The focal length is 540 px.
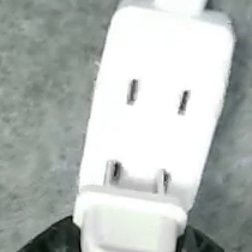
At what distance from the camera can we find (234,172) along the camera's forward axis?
0.162 m

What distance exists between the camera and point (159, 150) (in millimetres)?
132

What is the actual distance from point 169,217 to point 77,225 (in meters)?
0.021

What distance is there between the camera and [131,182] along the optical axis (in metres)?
0.130

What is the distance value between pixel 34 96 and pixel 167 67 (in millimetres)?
44

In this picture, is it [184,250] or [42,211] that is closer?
[184,250]

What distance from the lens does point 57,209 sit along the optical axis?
0.172 m

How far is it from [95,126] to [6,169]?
0.048 m

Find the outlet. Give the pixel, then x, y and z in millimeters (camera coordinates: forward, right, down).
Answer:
[160,103], at (132, 8, -5)

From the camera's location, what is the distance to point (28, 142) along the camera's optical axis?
162 mm

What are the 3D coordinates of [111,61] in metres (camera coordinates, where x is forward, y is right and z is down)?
(0.130, -0.004, -0.015)

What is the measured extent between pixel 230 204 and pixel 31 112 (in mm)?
67

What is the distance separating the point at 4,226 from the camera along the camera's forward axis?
0.176 meters

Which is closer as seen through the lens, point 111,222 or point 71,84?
point 111,222

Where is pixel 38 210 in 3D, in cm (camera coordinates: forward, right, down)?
(17.2, -2.8, 2.7)

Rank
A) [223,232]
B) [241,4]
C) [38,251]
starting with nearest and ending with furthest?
[38,251]
[241,4]
[223,232]

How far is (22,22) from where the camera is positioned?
14.6cm

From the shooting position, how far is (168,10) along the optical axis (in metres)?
0.128
